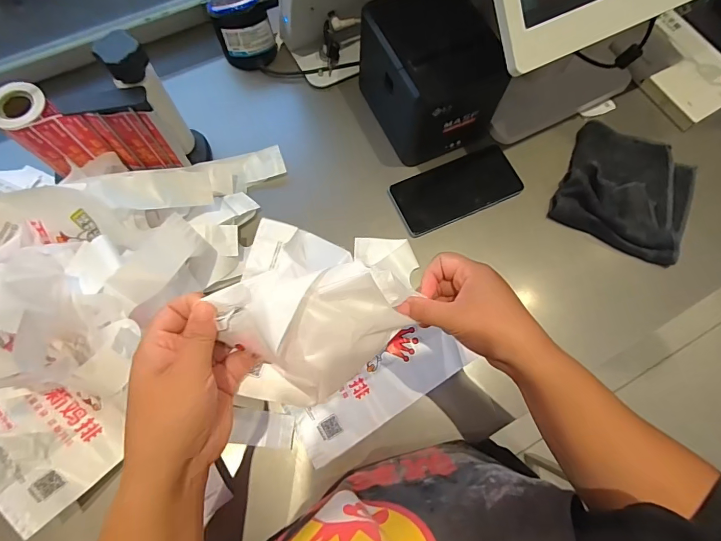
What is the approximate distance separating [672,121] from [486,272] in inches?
17.43

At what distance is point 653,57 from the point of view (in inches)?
21.69

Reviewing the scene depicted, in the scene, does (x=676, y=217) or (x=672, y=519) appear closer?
(x=672, y=519)

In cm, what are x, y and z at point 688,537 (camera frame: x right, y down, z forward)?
(17.4, 14.1, 21.2)

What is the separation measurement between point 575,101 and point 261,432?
0.586m

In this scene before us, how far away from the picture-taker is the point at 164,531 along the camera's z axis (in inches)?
9.55

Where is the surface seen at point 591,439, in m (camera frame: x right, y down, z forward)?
(0.163, 0.119, 0.283)

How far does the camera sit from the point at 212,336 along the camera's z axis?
267 millimetres

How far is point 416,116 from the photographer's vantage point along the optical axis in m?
0.437

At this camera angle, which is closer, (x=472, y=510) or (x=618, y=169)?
(x=472, y=510)

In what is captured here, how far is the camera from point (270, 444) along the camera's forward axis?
0.417 metres

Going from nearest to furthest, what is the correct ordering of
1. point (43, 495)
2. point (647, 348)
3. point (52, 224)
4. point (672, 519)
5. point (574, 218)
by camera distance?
point (672, 519) < point (43, 495) < point (52, 224) < point (574, 218) < point (647, 348)

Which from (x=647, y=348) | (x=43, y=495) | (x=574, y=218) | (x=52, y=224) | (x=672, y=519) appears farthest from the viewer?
(x=647, y=348)

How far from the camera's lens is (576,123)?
545 millimetres

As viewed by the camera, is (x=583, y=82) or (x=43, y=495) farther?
(x=583, y=82)

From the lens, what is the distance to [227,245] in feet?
1.438

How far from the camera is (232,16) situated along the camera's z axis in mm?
518

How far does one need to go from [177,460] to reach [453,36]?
1.563 ft

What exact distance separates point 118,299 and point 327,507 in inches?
9.36

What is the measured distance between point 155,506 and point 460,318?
0.764 ft

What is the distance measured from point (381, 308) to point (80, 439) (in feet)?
1.048

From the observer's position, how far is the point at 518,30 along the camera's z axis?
0.331 meters

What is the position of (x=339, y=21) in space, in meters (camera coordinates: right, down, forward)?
(-0.028, -0.327, 0.521)
